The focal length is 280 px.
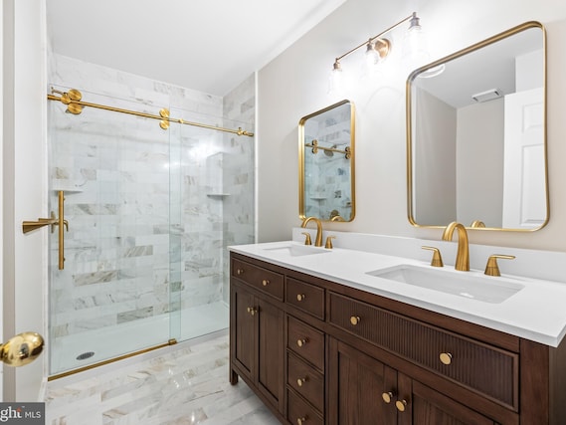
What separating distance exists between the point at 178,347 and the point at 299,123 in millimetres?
2063

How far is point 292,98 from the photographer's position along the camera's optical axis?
2.23 meters

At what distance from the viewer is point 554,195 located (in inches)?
37.9

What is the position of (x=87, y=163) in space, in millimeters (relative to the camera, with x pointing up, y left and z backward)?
(421, 1688, -2489)

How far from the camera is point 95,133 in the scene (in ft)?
8.06

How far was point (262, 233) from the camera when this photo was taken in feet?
8.75

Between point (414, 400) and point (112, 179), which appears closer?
point (414, 400)

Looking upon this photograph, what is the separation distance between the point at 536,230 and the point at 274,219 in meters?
1.81

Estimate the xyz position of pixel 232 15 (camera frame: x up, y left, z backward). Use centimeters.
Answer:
(136, 35, -194)

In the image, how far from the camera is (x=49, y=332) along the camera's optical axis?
2.04m

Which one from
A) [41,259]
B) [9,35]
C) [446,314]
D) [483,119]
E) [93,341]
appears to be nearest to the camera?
[446,314]

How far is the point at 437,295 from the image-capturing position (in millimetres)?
803

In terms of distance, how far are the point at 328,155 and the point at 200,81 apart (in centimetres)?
182

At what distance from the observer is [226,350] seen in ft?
7.57

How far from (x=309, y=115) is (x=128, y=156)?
177 centimetres

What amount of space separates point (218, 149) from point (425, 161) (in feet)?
6.07

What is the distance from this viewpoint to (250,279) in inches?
64.3

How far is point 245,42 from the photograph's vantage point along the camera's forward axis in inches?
89.0

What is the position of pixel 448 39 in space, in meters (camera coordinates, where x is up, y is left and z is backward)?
(0.79, -0.76, -1.25)

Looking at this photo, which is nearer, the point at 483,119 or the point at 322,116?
the point at 483,119

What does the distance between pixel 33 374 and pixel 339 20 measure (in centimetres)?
257

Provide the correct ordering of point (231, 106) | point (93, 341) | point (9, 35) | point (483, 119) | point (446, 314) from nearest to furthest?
point (446, 314)
point (9, 35)
point (483, 119)
point (93, 341)
point (231, 106)
